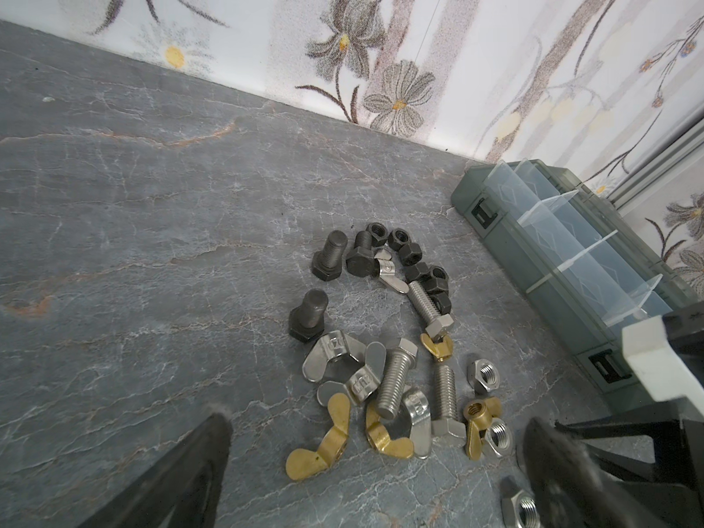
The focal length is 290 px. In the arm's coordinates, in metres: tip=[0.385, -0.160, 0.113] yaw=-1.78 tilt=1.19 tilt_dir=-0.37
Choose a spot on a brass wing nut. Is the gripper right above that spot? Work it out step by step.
Brass wing nut: at (306, 463)
Where the gripper would land: (306, 471)
Gap right in the image: about -0.001 m
Gap up in the image: about 0.004 m
Image right, in the arm's axes = (cos(yaw), sin(yaw)) = (cos(-1.78), sin(-1.78)) = (-0.208, -0.978)
Image up, in the arm's axes = (-sin(yaw), cos(yaw)) = (0.978, -0.208)
Move = gap right * image right + gap up * image up = -0.001 * (-0.208, -0.978) + 0.004 * (0.978, -0.208) = (0.004, 0.000) m
Goal = tip + move = (0.385, -0.160) + (0.004, 0.000) = (0.389, -0.160) m
Length of the move = sqrt(0.004^2 + 0.000^2) = 0.004 m
Lined up (within 0.02 m)? 0.004 < 0.02, so yes
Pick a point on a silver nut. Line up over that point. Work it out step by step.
Silver nut: at (496, 446)
Where the gripper would land: (306, 471)
Gap right in the image: about 0.143 m
Gap up in the image: about 0.020 m
Image right, in the arm's axes = (cos(yaw), sin(yaw)) = (cos(-1.78), sin(-1.78)) = (-0.208, -0.978)
Image up, in the arm's axes = (-sin(yaw), cos(yaw)) = (0.978, -0.208)
Move = gap right * image right + gap up * image up = 0.143 * (-0.208, -0.978) + 0.020 * (0.978, -0.208) = (-0.010, -0.144) m
Goal = tip + move = (0.385, -0.160) + (-0.010, -0.144) = (0.375, -0.304) m
Length of the move = sqrt((-0.010)^2 + (-0.144)^2) = 0.144 m
Lined up before moving (within 0.02 m)? 0.144 >= 0.02, so no
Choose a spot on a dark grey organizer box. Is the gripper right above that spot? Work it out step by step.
Dark grey organizer box: at (590, 339)
Where the gripper would land: (306, 471)
Gap right in the image: about 0.263 m
Gap up in the image: about 0.109 m
Image right, in the arm's axes = (cos(yaw), sin(yaw)) = (cos(-1.78), sin(-1.78)) = (-0.208, -0.978)
Image up, in the arm's axes = (-sin(yaw), cos(yaw)) = (0.978, -0.208)
Move = gap right * image right + gap up * image up = 0.263 * (-0.208, -0.978) + 0.109 * (0.978, -0.208) = (0.052, -0.280) m
Goal = tip + move = (0.385, -0.160) + (0.052, -0.280) = (0.437, -0.440) m
Length of the move = sqrt(0.052^2 + (-0.280)^2) = 0.285 m
Lined up (within 0.02 m)? 0.285 >= 0.02, so no
